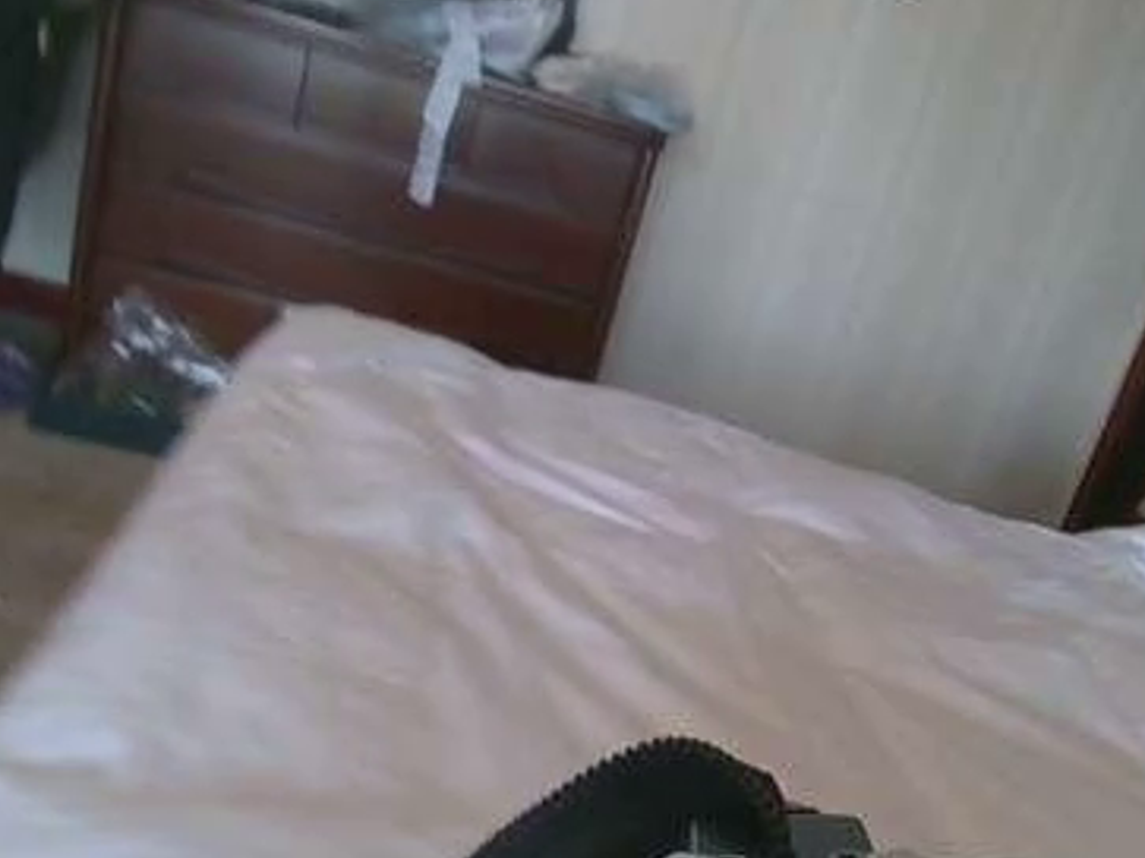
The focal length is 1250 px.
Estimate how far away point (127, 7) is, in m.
2.51
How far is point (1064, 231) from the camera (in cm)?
348.5
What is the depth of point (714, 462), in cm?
135.3
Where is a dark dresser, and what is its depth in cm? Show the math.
Position in the image: (257, 127)
Endpoints: (92, 148), (639, 220)
Apparent span = sqrt((639 - 92)^2 + (220 - 148)^2) = 552 px
Real span: about 116.5 cm
Distance = focal length * real span / apparent span = 1250 * 116.5 / 552 = 263.8 cm
